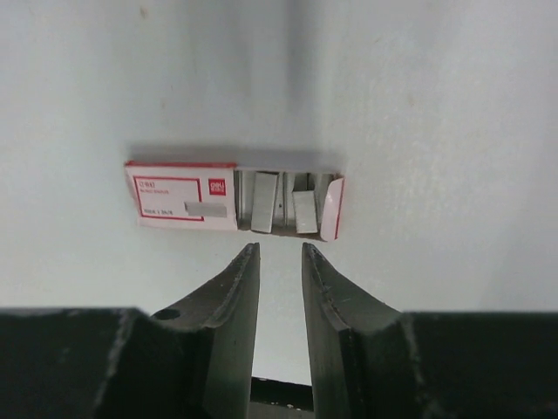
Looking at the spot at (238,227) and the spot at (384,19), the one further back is the spot at (238,227).
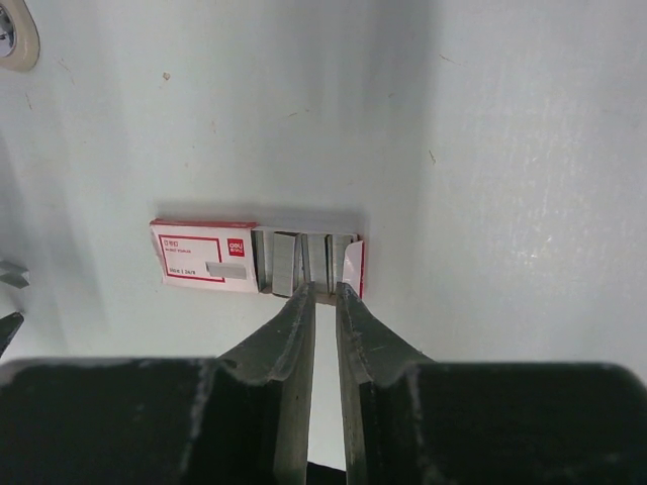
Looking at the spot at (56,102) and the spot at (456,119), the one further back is the spot at (56,102).
